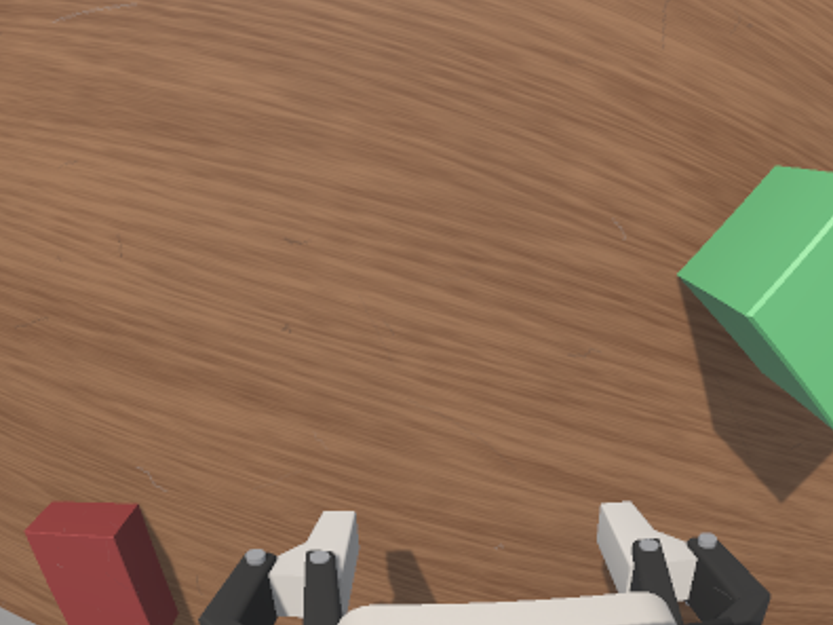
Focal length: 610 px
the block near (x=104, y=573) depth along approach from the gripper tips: 1.3 centimeters
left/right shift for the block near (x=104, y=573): Left: 12.4 centimeters
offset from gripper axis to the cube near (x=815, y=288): Right: 7.5 centimeters, up: 6.9 centimeters
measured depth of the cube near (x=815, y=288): 12.1 centimeters
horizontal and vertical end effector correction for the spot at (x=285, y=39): Left: 5.1 centimeters, up: 12.8 centimeters
